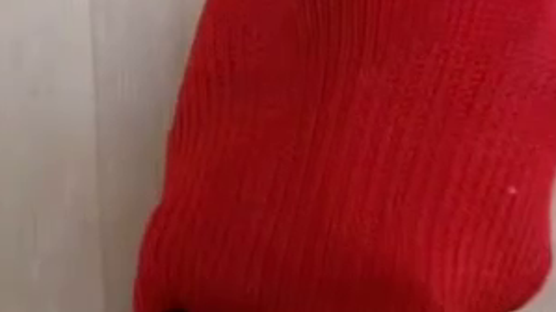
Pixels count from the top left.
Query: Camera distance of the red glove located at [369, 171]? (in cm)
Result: 8.3 cm
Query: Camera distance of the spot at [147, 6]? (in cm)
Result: 10.9 cm
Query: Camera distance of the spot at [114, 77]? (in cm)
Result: 10.7 cm
